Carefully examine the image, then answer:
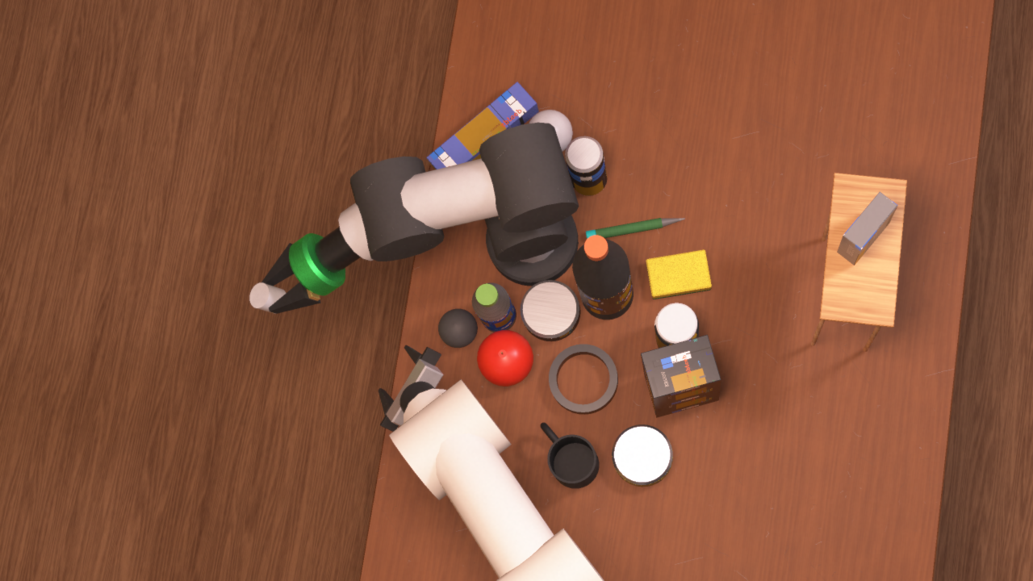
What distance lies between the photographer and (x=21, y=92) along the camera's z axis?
11.018 ft

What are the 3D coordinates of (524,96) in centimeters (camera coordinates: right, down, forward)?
(1.2, -28.4, 251.0)

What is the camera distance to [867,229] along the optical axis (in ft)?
6.825

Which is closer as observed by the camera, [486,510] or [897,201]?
[486,510]

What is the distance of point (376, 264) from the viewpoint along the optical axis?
3215 mm

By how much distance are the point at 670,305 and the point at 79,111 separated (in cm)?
150.1

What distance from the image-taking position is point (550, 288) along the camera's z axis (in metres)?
2.454

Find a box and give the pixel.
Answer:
(867, 228)

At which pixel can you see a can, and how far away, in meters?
(586,165), 2.383 meters

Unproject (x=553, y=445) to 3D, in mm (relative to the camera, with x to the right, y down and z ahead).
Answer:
(51, 213, 2363)

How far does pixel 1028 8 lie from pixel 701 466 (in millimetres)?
1295

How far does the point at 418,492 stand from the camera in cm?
244.8

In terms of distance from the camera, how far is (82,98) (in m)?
3.343

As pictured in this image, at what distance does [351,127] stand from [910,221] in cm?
122.1

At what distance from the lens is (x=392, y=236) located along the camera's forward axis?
2225 mm

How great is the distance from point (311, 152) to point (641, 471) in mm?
1171

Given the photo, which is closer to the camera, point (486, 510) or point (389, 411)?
point (486, 510)

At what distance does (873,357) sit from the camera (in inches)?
95.37

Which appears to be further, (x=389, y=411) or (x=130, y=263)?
(x=130, y=263)
